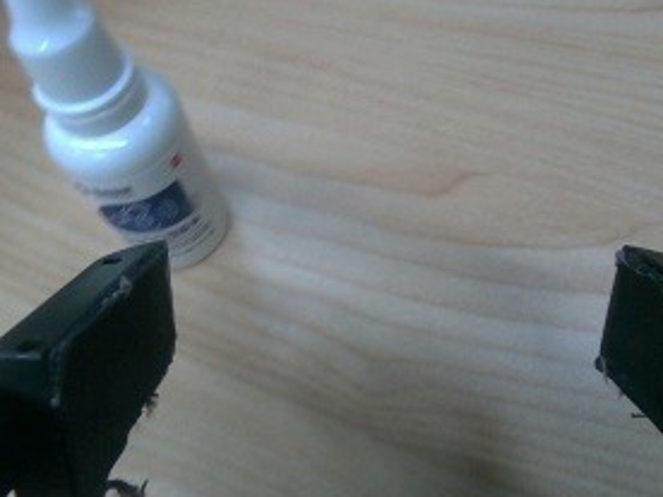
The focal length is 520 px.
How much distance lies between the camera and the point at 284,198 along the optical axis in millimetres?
162

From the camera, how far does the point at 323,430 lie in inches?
5.06

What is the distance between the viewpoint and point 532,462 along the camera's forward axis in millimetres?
123

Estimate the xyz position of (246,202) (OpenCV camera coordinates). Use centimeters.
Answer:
(-2.6, -1.4, 16.2)

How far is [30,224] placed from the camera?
16.3 cm

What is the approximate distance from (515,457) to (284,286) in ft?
0.240

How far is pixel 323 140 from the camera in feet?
0.563

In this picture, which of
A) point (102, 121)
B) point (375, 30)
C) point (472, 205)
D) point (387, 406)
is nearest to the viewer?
point (102, 121)

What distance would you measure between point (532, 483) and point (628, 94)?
0.427ft

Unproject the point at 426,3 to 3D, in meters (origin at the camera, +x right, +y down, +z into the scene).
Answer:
(0.037, -0.095, 0.200)

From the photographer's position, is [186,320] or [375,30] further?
[375,30]

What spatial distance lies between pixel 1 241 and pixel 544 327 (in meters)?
0.161

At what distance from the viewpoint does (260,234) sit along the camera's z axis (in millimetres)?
156

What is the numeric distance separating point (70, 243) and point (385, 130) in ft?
0.344

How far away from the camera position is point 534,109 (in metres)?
0.173

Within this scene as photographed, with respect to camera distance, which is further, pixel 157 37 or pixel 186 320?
pixel 157 37

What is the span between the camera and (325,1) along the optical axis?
204 mm

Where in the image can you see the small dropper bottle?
(121, 150)
